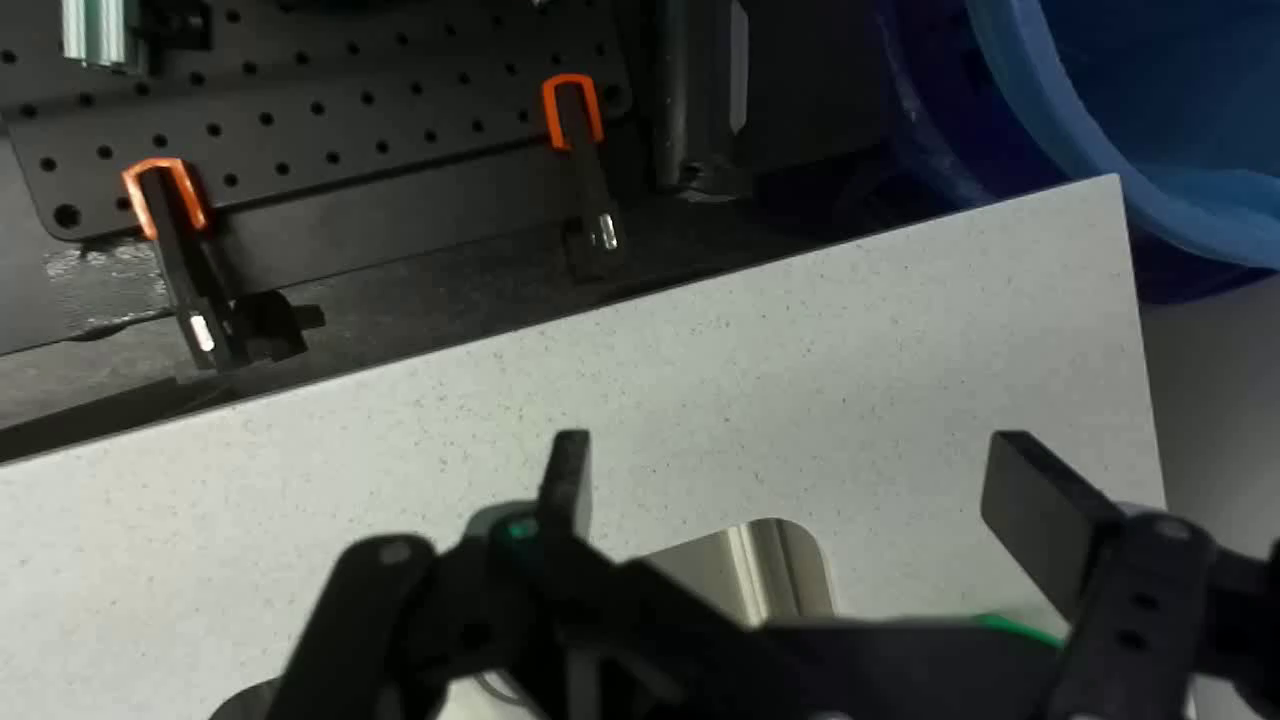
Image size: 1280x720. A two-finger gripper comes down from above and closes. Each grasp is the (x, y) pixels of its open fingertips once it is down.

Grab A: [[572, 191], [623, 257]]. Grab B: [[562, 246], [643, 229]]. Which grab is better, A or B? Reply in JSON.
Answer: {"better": "B", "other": "finger_hits_object"}

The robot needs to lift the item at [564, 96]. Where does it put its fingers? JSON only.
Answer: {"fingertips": [[555, 183], [620, 168]]}

